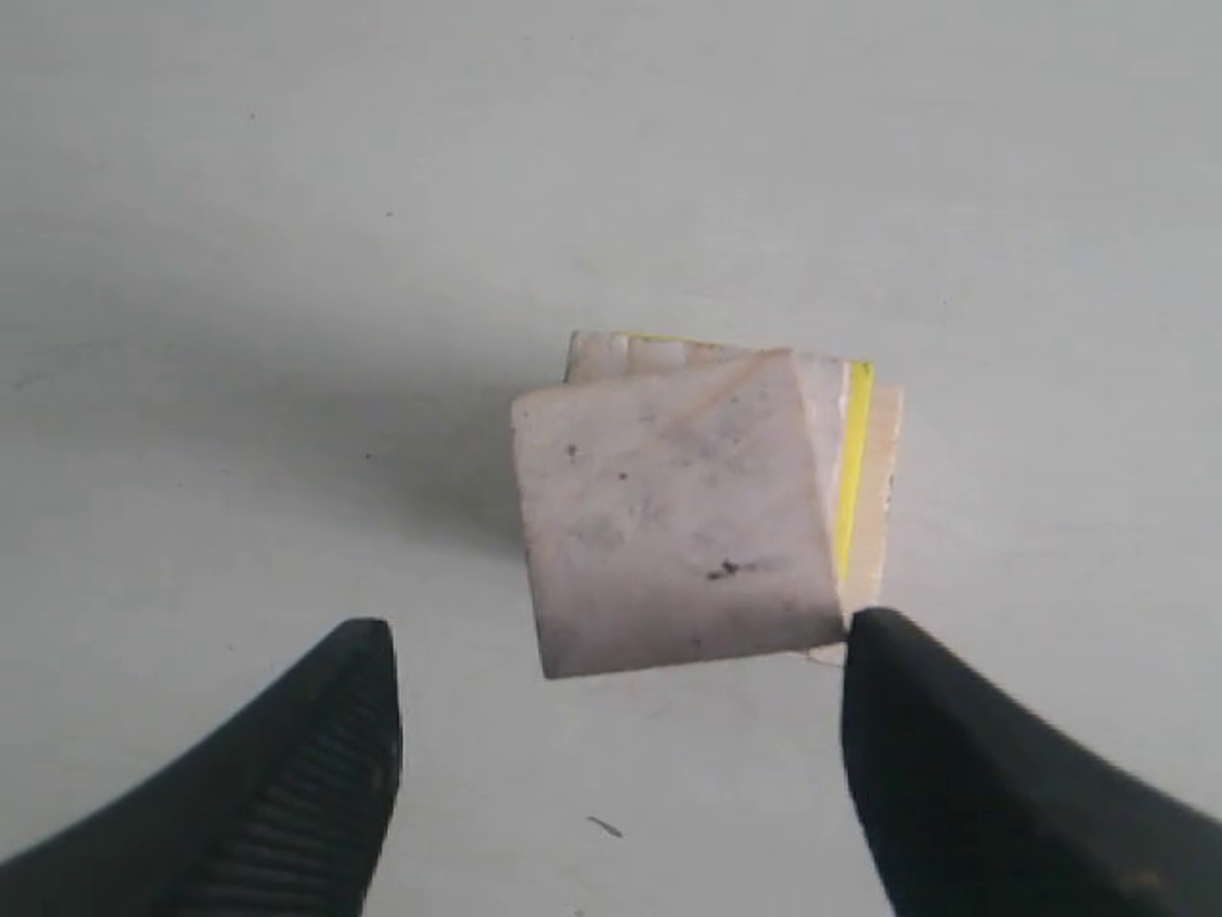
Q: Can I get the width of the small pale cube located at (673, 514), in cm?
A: Approx. 3.8 cm.
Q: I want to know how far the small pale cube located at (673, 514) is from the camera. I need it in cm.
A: Approx. 12.2 cm.
